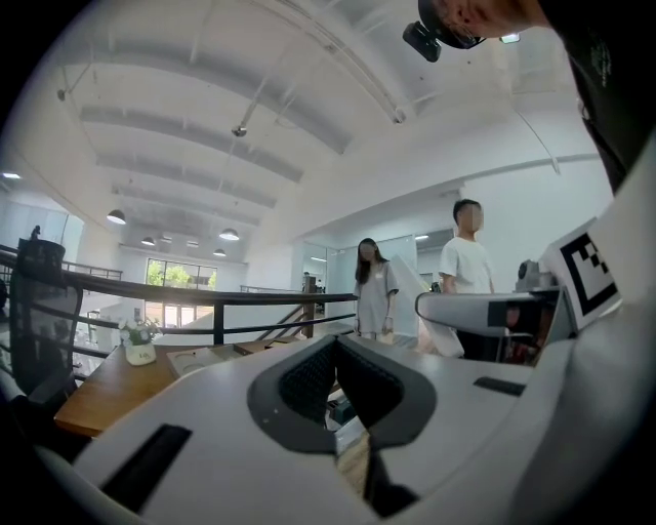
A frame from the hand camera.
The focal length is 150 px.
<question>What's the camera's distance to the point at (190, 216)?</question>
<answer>It's roughly 4.24 m from the lens.</answer>
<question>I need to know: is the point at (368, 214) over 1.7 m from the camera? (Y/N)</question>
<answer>Y</answer>
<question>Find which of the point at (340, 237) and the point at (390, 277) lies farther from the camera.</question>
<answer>That's the point at (340, 237).</answer>
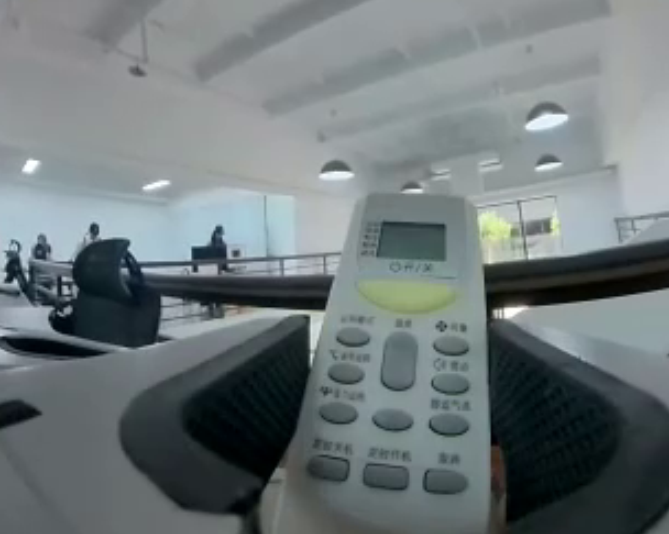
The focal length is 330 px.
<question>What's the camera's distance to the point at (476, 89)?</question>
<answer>It's roughly 4.39 m from the lens.</answer>
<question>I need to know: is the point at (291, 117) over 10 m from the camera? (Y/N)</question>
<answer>N</answer>
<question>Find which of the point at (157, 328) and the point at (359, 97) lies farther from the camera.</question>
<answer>That's the point at (359, 97).</answer>
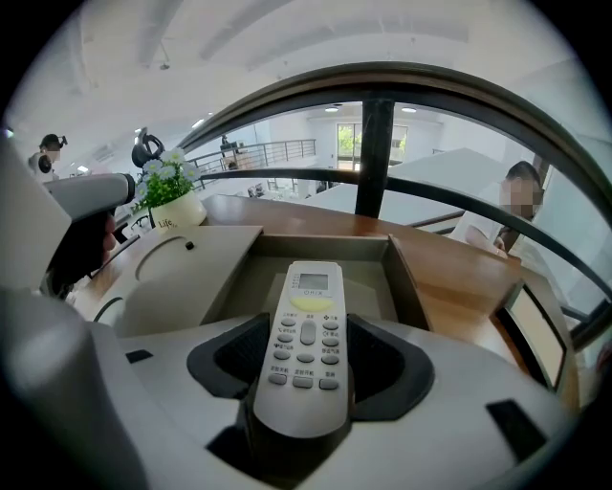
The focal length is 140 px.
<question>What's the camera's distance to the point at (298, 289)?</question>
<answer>It's roughly 0.11 m from the lens.</answer>
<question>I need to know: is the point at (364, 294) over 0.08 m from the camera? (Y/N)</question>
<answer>Y</answer>
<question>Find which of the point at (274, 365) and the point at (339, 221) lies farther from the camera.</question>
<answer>That's the point at (339, 221).</answer>
